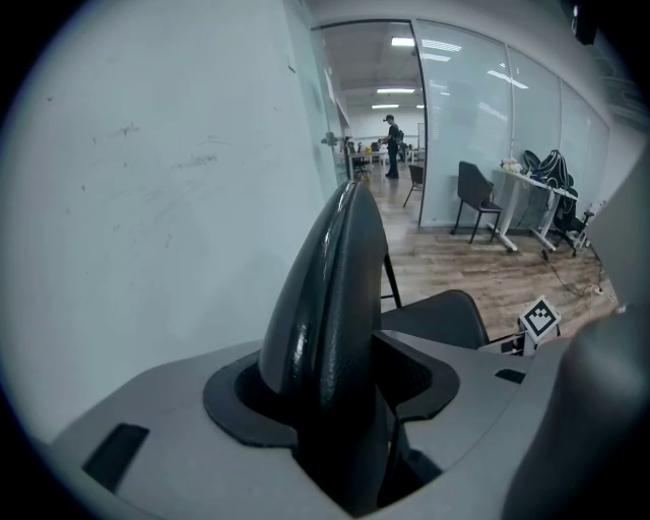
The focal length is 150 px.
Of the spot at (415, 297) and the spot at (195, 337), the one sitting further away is the spot at (415, 297).
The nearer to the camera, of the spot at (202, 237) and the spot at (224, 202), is the spot at (202, 237).
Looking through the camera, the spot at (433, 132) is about forty-three inches away.
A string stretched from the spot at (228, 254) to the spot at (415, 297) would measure forty-six inches.
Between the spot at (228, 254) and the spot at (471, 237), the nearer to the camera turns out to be the spot at (228, 254).
